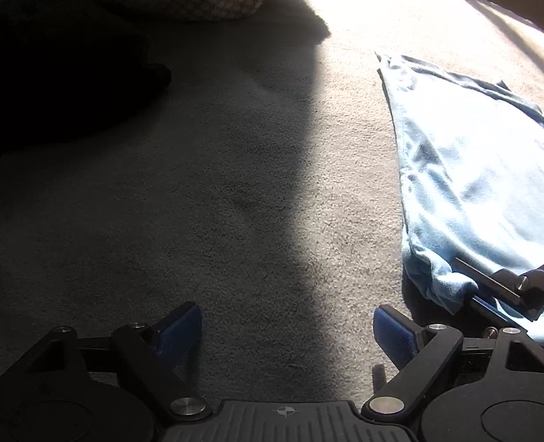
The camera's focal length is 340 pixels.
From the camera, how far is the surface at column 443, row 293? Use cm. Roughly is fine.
Maybe 15 cm.

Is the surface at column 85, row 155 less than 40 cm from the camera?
Yes.

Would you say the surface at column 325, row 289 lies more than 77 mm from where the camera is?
Yes.

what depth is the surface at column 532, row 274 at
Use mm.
About 118 mm.

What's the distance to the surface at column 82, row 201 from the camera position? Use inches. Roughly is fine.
About 8 in.

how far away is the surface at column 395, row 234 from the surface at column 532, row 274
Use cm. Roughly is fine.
Around 9 cm, point to point.

